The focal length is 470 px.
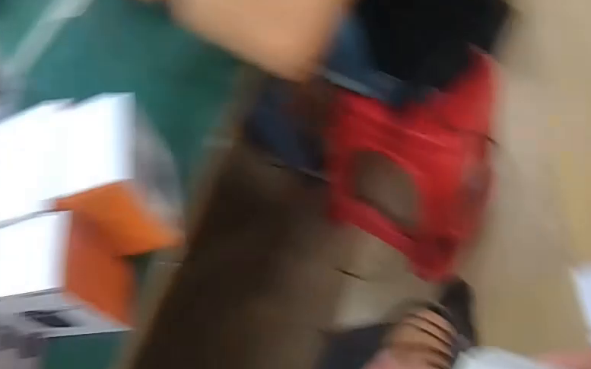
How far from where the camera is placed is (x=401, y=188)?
97.4 centimetres

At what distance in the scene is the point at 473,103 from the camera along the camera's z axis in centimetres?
76.3

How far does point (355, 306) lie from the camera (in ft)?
3.608

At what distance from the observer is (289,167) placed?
4.085 feet

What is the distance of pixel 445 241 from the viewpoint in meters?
1.059

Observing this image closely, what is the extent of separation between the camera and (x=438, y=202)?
0.972 meters

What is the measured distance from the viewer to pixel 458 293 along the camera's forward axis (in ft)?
3.484

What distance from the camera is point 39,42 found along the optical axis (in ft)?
2.120

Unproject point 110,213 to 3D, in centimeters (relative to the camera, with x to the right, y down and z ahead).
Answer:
(-14.7, 2.1, 35.1)

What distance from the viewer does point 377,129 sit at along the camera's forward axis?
886 millimetres
